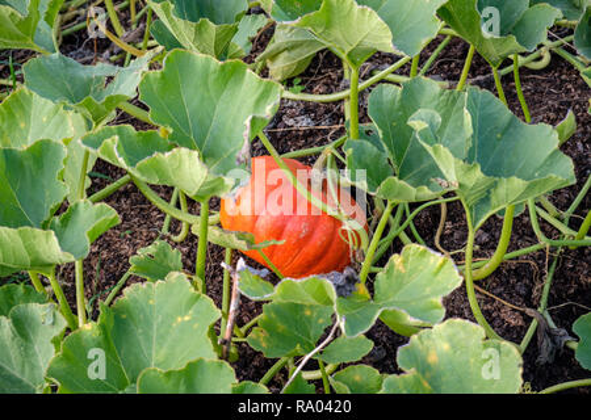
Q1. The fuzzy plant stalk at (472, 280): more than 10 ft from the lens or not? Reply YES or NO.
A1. NO

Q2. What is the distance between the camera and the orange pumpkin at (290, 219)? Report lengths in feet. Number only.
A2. 6.1

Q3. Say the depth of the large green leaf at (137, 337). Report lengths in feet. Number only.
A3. 5.0

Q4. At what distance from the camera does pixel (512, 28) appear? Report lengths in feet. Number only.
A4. 5.8

